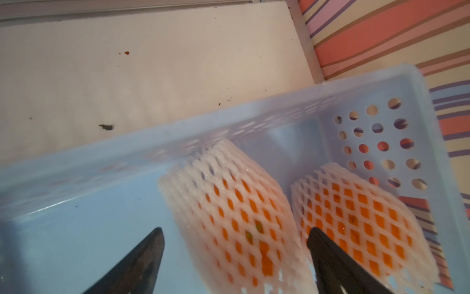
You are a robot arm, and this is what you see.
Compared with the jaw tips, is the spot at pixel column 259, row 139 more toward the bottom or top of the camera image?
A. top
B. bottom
A.

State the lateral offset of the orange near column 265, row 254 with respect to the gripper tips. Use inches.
Right by 0.6 inches

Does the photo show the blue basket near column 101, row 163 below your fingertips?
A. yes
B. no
B.

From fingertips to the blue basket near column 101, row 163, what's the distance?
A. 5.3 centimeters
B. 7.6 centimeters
B.

